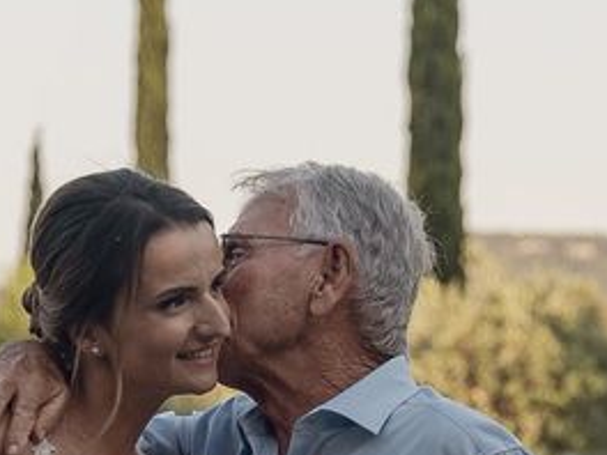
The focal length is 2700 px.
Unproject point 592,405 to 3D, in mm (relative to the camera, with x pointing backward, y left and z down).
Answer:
(-37525, -4003, 2473)

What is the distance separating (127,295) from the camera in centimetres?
320

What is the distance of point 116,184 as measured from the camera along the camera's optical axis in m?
3.22

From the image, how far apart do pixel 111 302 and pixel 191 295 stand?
0.32ft

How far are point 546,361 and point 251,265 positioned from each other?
96.5 ft

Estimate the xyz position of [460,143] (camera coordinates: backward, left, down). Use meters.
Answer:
(-34.41, -2.00, -1.07)

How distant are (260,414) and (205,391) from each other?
0.82ft

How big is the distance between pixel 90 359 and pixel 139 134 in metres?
34.6

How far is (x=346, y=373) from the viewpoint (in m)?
3.38

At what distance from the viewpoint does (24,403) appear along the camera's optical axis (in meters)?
3.22

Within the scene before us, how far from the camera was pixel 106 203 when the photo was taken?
3.20m

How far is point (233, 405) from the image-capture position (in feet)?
11.8

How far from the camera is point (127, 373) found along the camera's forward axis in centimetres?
323

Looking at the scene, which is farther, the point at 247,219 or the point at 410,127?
the point at 410,127

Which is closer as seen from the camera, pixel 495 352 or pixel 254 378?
pixel 254 378

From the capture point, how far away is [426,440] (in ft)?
10.7

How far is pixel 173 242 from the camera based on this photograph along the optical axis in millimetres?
3189

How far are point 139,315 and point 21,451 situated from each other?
0.21 m

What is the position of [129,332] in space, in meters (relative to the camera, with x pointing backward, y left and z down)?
(-3.21, 0.21, 0.12)

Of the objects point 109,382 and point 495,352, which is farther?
point 495,352

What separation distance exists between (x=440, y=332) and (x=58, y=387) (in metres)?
28.9
